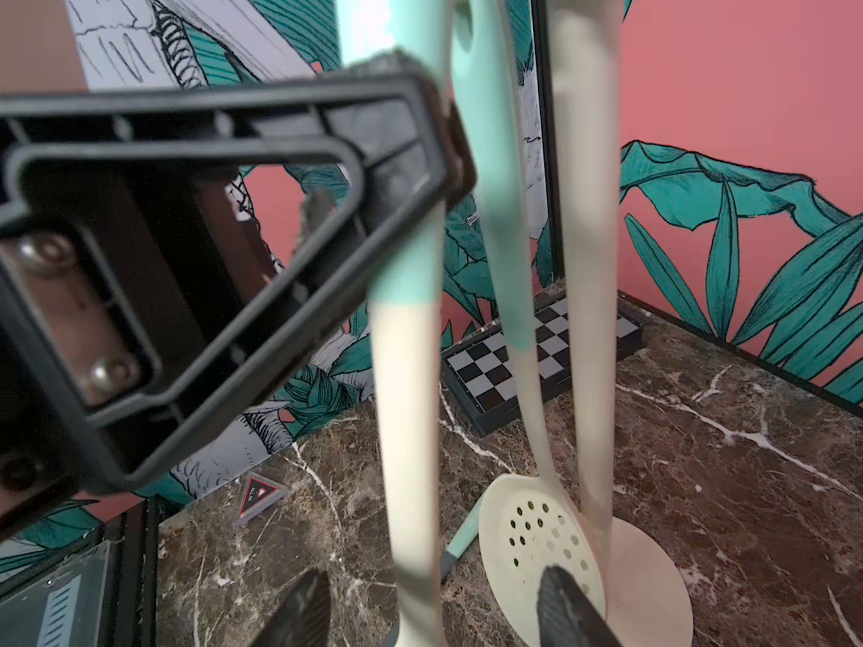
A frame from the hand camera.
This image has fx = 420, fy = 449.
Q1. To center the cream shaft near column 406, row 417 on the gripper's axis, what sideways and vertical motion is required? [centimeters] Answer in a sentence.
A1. Pointing the fingers straight at the cream shaft near column 406, row 417 calls for a shift of 0.5 cm left and 3.9 cm up.

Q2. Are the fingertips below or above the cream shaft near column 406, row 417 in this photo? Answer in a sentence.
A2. In the photo, the fingertips are below the cream shaft near column 406, row 417.

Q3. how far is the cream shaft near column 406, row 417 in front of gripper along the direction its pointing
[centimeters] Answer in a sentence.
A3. The remaining forward travel before the fingers are even with the cream shaft near column 406, row 417 is 0.7 cm.

